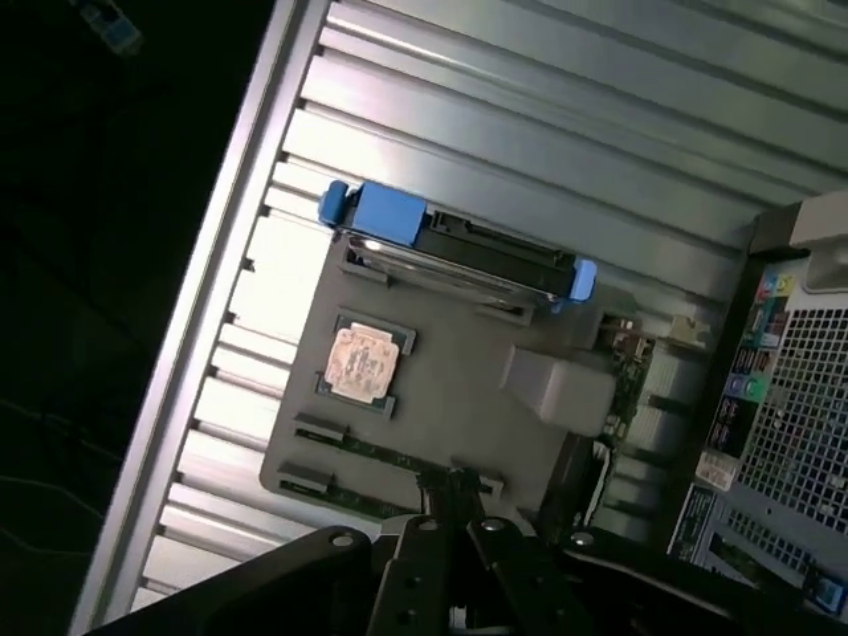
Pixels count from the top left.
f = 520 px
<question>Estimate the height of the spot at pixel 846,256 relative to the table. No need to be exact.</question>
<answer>about 81 mm</answer>
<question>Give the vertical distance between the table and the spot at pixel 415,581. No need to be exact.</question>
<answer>about 284 mm</answer>
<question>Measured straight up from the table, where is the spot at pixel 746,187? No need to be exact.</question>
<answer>about 0 mm</answer>
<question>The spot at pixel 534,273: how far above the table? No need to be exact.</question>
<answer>about 155 mm</answer>
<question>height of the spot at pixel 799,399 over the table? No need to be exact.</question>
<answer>about 83 mm</answer>
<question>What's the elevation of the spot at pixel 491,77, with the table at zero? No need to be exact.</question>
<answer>about 0 mm</answer>
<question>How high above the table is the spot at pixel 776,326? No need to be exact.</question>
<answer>about 48 mm</answer>
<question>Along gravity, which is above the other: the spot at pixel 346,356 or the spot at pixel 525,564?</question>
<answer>the spot at pixel 525,564</answer>
